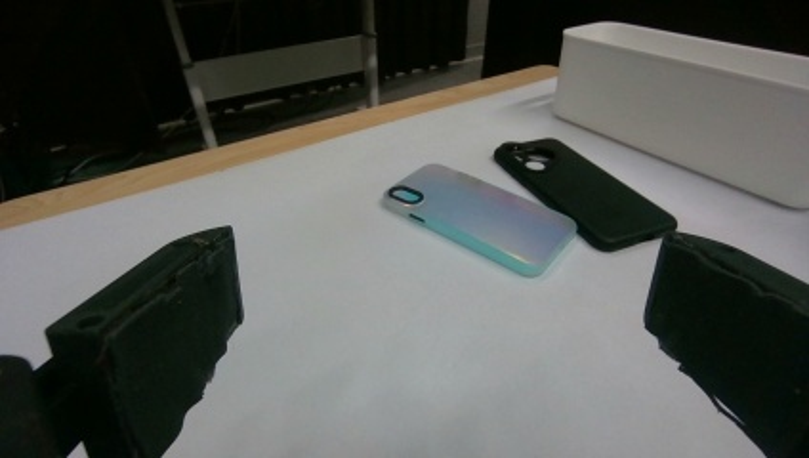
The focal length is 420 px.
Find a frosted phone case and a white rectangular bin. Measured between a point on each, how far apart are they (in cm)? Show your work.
Frosted phone case: at (506, 228), depth ≈ 31.2 cm
White rectangular bin: at (697, 100), depth ≈ 36.3 cm
Offset across the image ≈ 21.5 cm
Depth offset = 36.3 - 31.2 = 5.1 cm
Straight-line distance = √(offset across the image² + depth offset²) = √(21.5² + 5.1²) = 22.1 cm
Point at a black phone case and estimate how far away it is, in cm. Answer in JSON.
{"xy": [619, 218], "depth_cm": 32.1}
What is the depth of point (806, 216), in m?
0.339
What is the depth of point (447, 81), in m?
2.483
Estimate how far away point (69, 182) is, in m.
1.548
